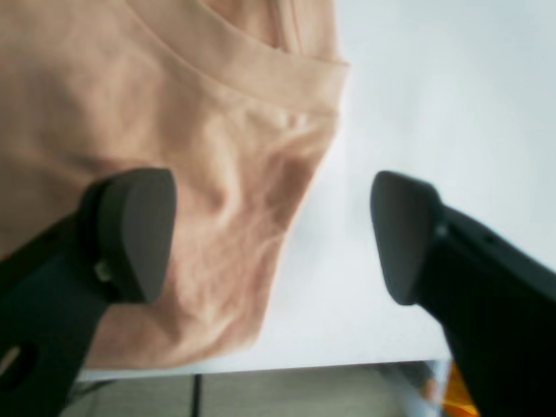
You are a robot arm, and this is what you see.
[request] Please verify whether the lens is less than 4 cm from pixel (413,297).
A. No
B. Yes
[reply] A
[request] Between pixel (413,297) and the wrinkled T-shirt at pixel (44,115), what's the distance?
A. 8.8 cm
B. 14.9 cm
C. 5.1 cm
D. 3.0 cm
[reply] B
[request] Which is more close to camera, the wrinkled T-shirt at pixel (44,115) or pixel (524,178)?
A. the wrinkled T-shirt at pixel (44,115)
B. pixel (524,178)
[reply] A
